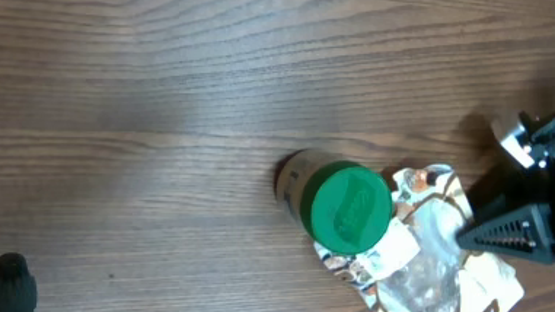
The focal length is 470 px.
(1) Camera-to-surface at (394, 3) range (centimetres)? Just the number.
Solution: 42.1
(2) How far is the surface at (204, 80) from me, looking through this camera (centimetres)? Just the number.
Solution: 38.2
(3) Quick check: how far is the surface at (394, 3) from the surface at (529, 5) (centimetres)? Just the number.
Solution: 15.6
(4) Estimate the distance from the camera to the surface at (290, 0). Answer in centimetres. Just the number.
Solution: 39.2
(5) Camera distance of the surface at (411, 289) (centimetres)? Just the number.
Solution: 47.5
